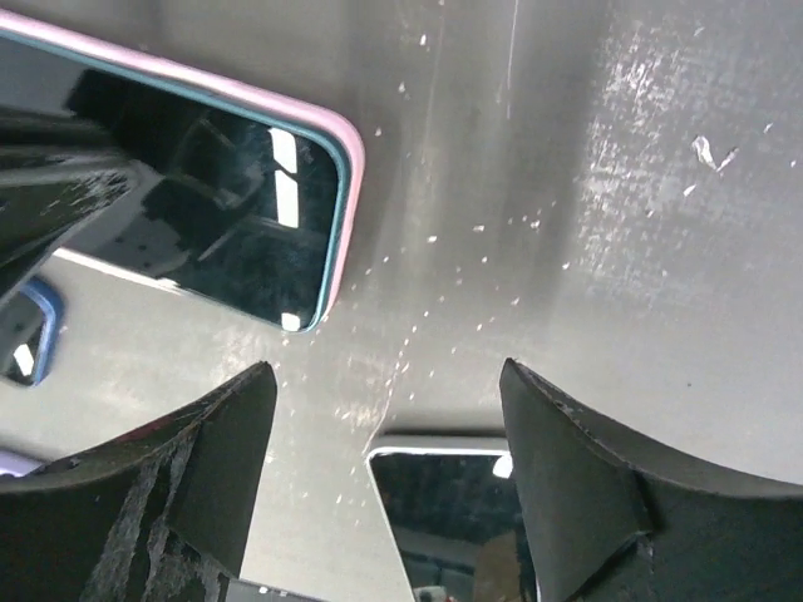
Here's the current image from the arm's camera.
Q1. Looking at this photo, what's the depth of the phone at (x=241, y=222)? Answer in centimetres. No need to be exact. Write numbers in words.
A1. fifteen centimetres

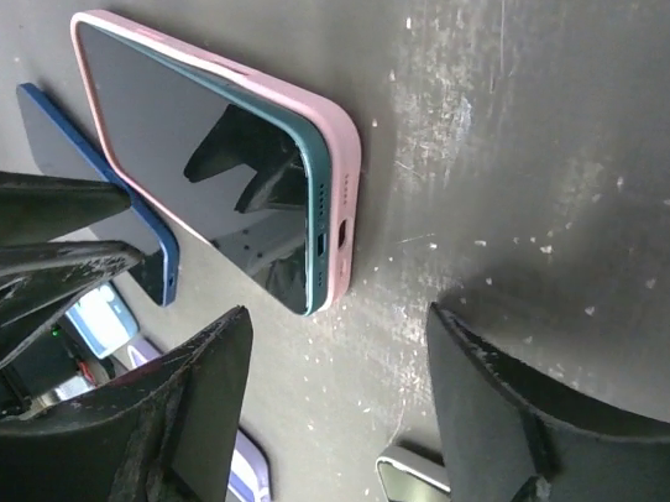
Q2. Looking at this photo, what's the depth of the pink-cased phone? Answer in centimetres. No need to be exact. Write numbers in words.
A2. thirteen centimetres

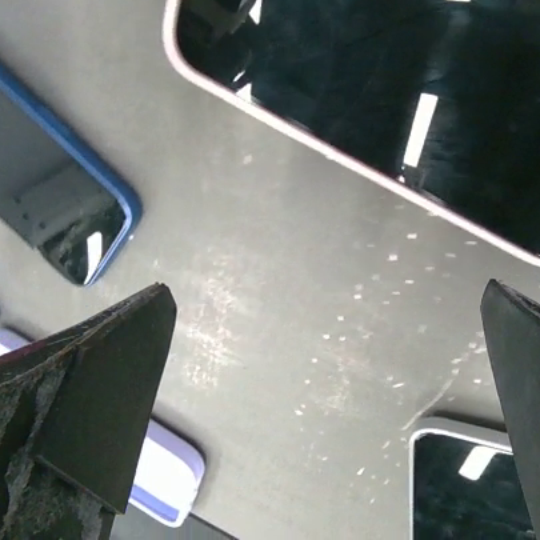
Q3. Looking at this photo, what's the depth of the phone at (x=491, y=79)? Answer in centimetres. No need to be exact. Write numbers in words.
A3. fourteen centimetres

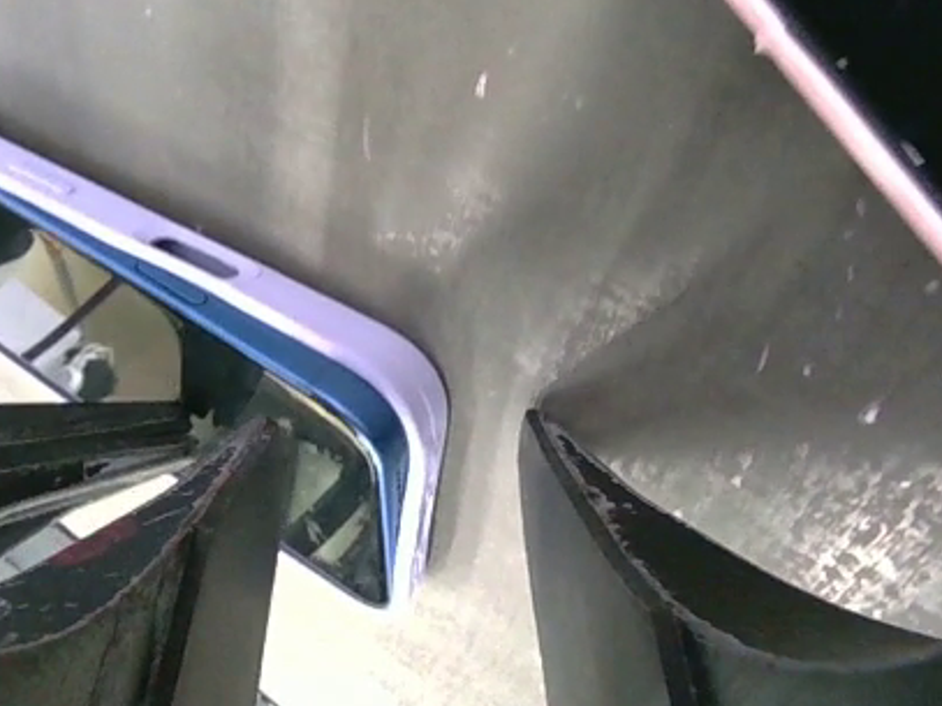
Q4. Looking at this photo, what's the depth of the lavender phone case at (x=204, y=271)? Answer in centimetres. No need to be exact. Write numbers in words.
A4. sixteen centimetres

